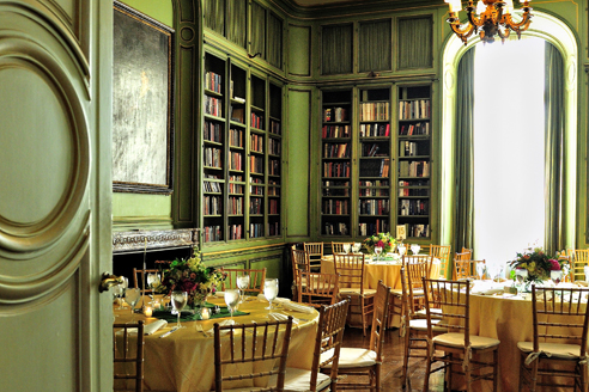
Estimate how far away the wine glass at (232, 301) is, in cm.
345.4
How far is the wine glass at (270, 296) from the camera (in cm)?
358.8
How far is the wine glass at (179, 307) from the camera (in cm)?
330.5
